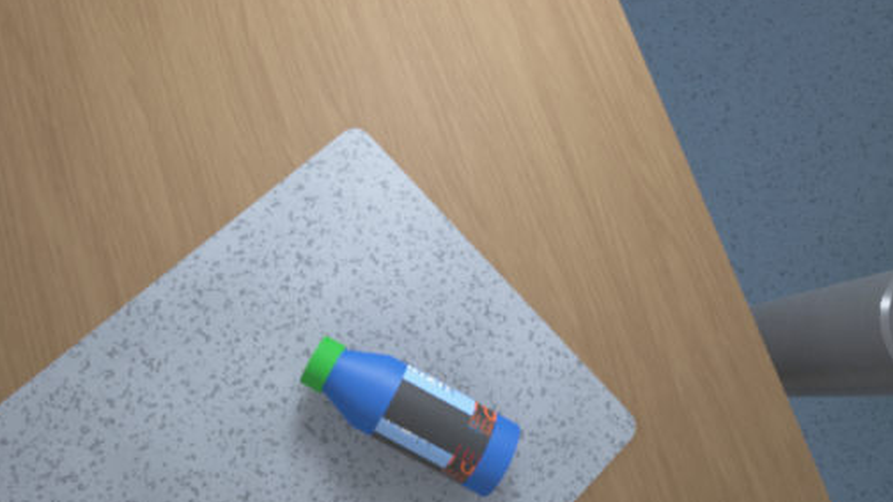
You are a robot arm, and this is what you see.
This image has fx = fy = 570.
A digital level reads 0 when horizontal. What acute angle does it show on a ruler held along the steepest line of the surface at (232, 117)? 0 deg
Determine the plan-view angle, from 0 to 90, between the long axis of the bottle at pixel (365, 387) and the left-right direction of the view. 28 deg
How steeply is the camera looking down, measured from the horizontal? 73 deg
